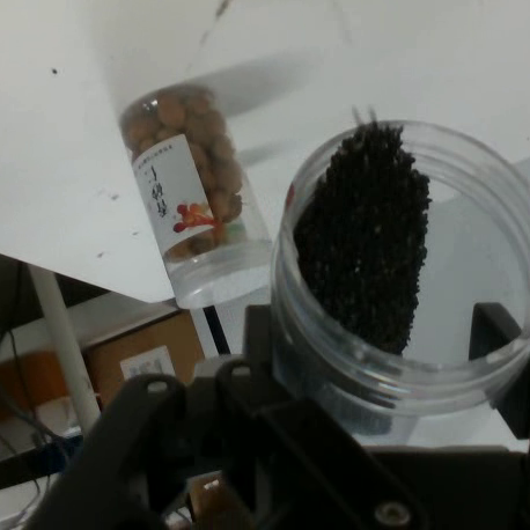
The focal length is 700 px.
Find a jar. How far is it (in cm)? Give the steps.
Location: (207, 223)
Edges: (163, 89), (232, 298)
Size in pixels = sqrt((232 - 163)^2 + (298 - 89)^2) = 220 px
Real size: about 13.0 cm
Depth = focal length * real size / size in pixels = 700 * 13.0 / 220 = 41.4 cm
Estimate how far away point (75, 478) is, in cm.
10.9
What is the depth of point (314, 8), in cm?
38.4
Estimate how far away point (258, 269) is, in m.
0.390
